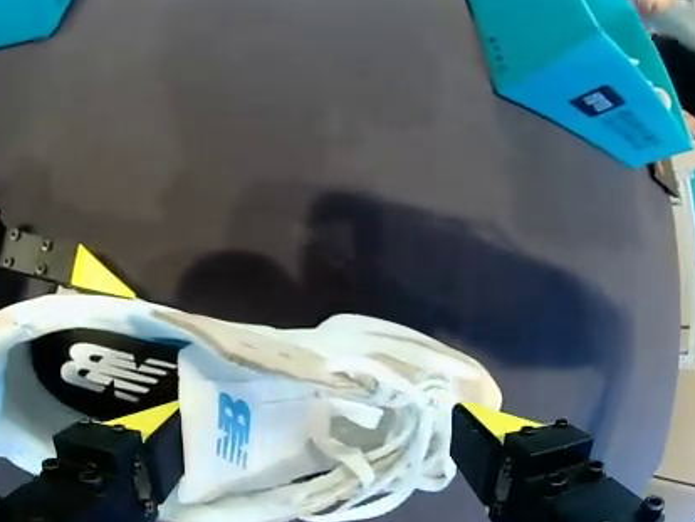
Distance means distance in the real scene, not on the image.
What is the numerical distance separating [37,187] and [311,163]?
0.19m

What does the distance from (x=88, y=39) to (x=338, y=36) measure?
20.1 cm

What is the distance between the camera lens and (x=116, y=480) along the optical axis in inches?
2.10

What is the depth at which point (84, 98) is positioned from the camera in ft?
0.56

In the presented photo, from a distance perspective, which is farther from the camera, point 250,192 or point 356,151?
point 356,151

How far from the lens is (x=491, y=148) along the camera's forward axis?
0.30 m

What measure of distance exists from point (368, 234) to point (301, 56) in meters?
0.15

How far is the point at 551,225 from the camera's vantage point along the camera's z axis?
0.32 m

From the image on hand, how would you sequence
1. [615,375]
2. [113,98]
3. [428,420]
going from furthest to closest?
[615,375]
[113,98]
[428,420]

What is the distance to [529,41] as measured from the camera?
0.26 m

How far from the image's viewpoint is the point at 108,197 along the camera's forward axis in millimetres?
176

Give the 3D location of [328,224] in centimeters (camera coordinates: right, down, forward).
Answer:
(-1.2, -2.4, 22.7)

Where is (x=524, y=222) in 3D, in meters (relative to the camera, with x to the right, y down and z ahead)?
(0.167, -0.038, 0.302)

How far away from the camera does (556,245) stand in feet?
1.05

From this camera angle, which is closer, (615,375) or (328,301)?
(328,301)

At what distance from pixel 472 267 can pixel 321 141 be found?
15.0 cm

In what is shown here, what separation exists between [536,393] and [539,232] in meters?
0.16

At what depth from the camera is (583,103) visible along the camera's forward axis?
0.29m

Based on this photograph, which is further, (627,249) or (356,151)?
(627,249)

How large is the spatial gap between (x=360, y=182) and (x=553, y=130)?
279mm

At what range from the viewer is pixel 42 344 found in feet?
0.39

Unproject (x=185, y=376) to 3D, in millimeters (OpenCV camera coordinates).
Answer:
(-52, 37, 100)

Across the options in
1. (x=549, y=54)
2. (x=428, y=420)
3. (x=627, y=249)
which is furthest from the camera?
(x=627, y=249)
